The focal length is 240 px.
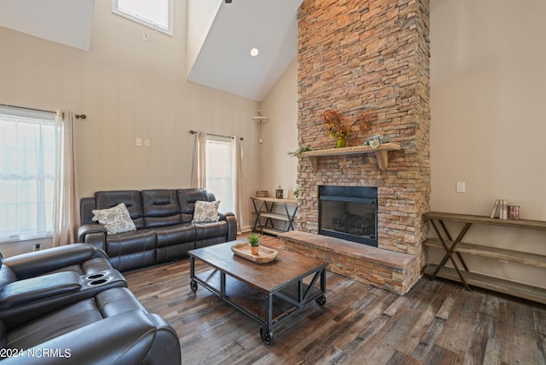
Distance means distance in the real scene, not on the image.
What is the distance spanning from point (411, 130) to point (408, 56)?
89 centimetres

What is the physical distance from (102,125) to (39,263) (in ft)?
8.34

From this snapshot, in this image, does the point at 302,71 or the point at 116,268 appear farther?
the point at 302,71

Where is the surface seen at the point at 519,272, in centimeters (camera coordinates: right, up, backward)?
(275, -100, -269)

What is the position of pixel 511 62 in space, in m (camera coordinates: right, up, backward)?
(2.66, 1.34, -2.67)

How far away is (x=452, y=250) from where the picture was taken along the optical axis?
2.81 metres

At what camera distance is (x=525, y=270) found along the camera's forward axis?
105 inches

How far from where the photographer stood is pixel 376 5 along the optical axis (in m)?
3.16

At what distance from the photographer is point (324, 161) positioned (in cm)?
384

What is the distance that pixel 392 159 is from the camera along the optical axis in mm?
3045

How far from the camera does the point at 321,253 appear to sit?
346cm

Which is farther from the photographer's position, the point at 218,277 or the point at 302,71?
the point at 302,71

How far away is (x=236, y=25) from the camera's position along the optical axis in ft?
13.8

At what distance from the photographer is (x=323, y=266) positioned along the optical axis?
2.34 meters

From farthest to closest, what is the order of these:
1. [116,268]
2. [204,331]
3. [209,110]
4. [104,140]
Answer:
[209,110], [104,140], [116,268], [204,331]

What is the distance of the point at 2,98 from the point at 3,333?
3269 millimetres

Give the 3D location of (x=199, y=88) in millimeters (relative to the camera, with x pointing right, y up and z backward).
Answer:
(-1491, 1893, -4930)

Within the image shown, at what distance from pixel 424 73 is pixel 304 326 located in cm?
324

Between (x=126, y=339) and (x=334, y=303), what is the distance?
2.04 meters

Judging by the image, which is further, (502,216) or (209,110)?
(209,110)

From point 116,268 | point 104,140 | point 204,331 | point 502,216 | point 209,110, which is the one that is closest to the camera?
point 204,331

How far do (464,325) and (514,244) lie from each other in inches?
51.4

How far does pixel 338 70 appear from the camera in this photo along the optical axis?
362 centimetres
